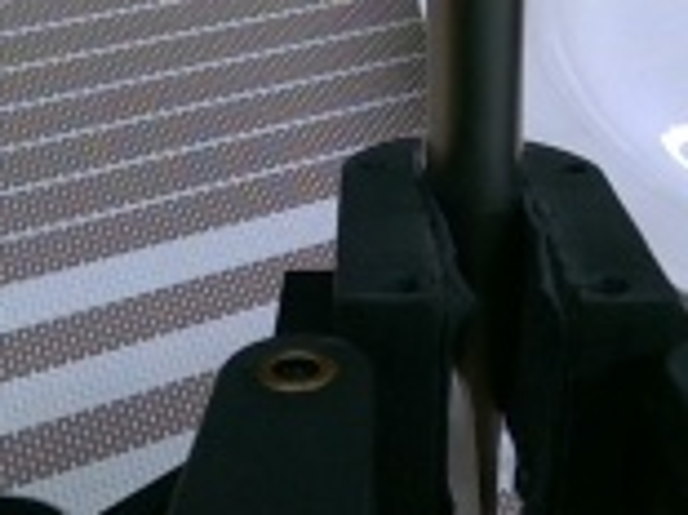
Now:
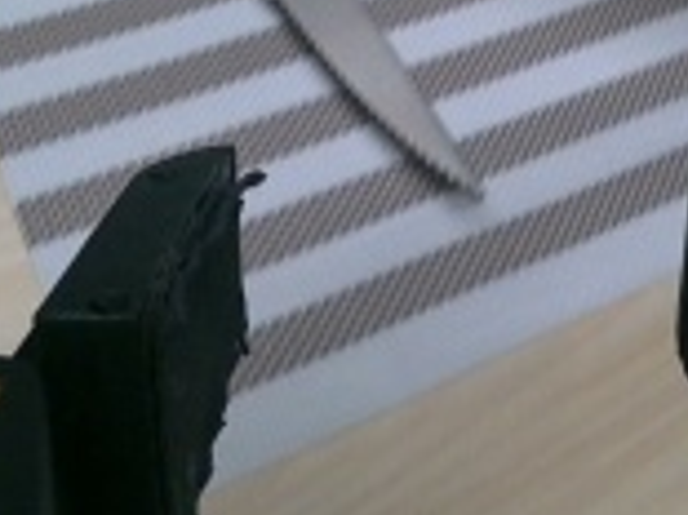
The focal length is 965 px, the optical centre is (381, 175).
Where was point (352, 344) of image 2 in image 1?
out of view
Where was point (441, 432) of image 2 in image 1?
out of view
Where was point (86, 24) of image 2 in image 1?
[61, 445]
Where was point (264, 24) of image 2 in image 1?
hidden
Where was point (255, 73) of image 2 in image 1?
out of view
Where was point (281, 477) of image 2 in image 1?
out of view
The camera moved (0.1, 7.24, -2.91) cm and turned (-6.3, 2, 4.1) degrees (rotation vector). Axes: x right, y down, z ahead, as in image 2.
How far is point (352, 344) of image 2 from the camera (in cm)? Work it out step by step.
Same point in image 1: out of view, so can't triangulate
Estimated depth ≈ 19.4 cm
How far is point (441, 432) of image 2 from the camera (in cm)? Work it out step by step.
Same point in image 1: out of view, so can't triangulate
Estimated depth ≈ 18.8 cm
